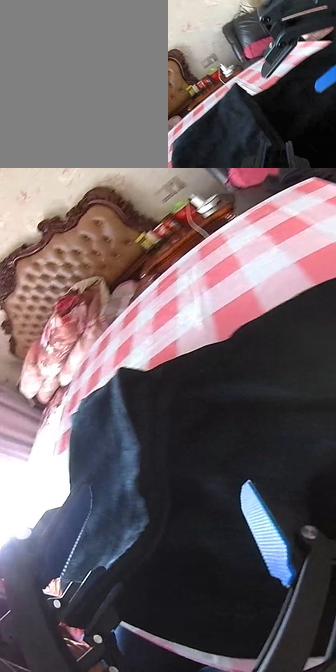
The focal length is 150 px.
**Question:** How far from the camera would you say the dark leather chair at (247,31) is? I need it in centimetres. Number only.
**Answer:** 130

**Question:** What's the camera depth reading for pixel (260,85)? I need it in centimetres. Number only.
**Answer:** 41

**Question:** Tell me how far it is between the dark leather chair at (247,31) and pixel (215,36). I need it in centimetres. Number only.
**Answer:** 47

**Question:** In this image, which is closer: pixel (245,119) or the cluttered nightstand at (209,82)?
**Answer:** pixel (245,119)

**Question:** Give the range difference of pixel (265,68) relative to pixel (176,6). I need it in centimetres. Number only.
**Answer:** -122

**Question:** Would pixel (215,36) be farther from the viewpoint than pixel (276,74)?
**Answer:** yes

